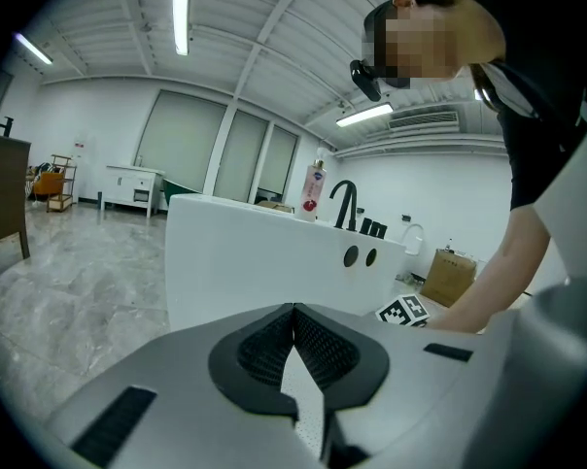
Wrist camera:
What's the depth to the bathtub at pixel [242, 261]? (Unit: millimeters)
398 mm
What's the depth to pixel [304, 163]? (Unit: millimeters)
3640 mm
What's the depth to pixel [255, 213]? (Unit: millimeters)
383 mm
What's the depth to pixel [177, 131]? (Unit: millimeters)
2117 mm
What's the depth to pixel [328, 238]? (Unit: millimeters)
546 mm
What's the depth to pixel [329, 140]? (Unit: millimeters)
3502 mm
